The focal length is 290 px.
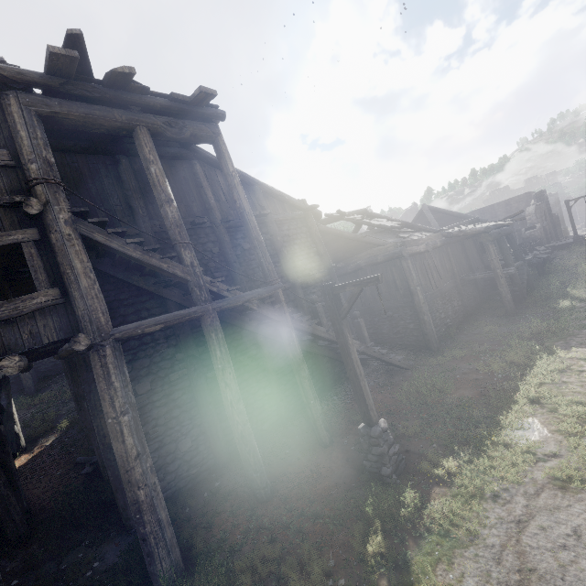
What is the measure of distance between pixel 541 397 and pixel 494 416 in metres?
1.56

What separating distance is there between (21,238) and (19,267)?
4.51 meters

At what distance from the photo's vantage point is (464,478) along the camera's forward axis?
6168 mm

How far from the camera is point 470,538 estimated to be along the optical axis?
4879 mm

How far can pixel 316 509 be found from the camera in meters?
6.50

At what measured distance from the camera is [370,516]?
5.75 m

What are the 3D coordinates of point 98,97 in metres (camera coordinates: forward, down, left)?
(6.68, -4.46, 4.44)

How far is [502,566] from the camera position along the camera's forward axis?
430 cm

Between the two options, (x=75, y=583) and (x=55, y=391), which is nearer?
(x=75, y=583)

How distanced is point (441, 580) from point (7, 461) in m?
10.6

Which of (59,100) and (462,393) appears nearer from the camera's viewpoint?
(59,100)

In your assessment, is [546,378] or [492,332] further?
[492,332]

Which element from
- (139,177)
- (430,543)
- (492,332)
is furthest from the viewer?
(492,332)

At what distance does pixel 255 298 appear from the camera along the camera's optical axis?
8.33 metres

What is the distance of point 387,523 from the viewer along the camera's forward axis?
5719 mm

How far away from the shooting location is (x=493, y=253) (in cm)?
1577

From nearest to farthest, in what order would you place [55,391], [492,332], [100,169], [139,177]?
[100,169] → [139,177] → [492,332] → [55,391]

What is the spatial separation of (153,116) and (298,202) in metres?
7.06

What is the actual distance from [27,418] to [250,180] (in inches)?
601

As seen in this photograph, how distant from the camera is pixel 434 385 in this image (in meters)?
10.8

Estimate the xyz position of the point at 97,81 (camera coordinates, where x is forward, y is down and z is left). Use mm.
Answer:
(6586, -4744, 4394)

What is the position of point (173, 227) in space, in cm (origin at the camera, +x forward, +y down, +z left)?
(728, -163, 297)

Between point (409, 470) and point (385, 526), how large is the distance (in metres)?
1.73
